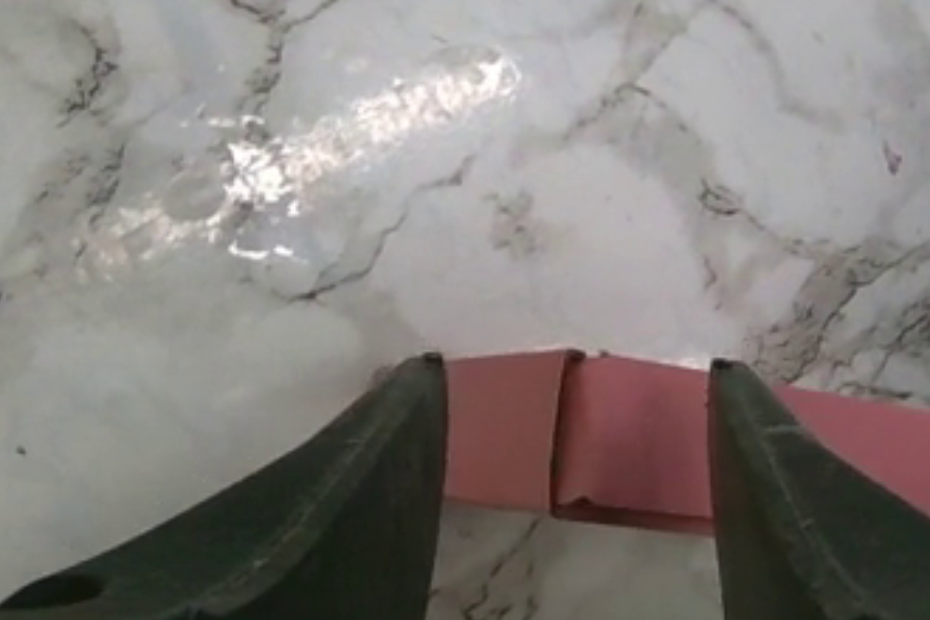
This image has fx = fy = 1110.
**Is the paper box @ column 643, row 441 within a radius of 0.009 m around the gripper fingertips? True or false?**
false

